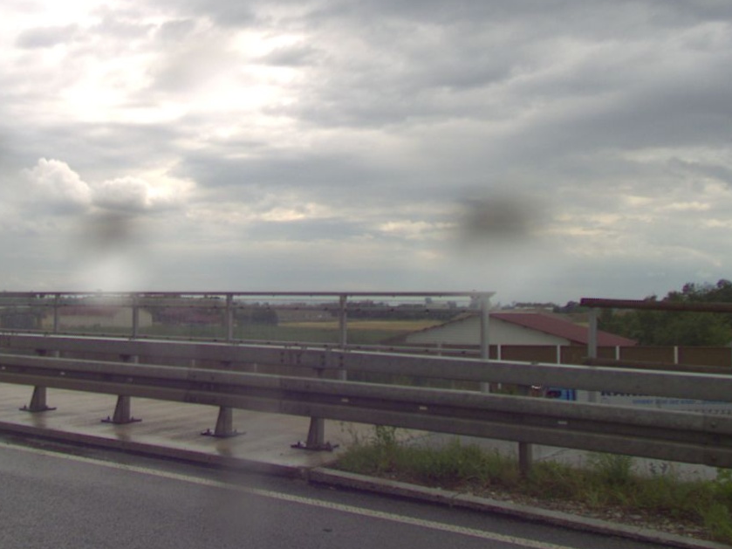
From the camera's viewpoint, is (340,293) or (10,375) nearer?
(10,375)

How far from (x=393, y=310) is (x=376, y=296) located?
0.25m

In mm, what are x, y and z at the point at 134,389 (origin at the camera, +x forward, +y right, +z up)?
(8035, -2179, -1073)

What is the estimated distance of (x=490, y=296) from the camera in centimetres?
1015

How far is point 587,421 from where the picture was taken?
6.19 meters

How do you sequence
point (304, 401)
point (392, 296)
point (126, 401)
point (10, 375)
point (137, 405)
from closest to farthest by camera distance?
point (304, 401) → point (126, 401) → point (10, 375) → point (137, 405) → point (392, 296)

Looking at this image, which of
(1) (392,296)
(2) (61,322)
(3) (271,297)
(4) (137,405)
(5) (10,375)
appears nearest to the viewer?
(5) (10,375)

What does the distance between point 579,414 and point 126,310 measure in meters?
8.27

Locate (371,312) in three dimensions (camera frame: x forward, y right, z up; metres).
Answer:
(10.80, 0.04, -0.45)

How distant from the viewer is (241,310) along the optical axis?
11.7m

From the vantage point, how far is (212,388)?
7689 mm

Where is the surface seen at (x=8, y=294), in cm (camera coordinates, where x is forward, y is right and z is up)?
(1424, -614, -35)

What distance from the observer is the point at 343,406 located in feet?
23.0

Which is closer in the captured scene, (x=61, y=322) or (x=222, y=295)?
(x=222, y=295)

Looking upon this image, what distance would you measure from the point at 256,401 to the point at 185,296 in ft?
17.3

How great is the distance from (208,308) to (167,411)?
9.37 feet

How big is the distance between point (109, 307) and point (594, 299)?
7.08 meters

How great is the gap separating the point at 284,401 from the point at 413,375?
1083mm

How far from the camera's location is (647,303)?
369 inches

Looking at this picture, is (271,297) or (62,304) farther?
(62,304)

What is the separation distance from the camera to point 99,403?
10015mm

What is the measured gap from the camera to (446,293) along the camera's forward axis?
10.3 m

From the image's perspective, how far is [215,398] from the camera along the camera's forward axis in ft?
24.8
